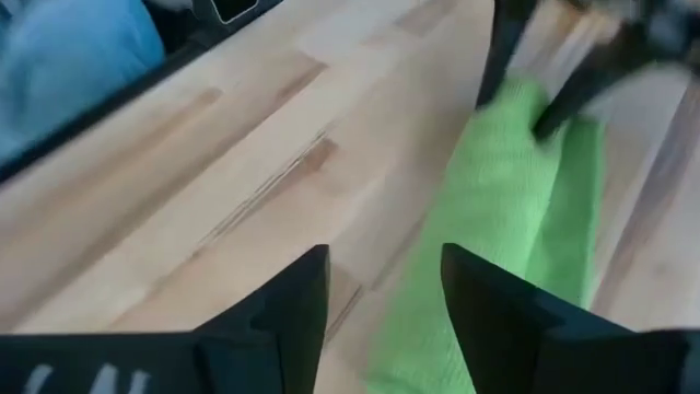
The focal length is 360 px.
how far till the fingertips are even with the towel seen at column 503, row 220 67 millimeters
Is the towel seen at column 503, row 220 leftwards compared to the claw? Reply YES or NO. NO
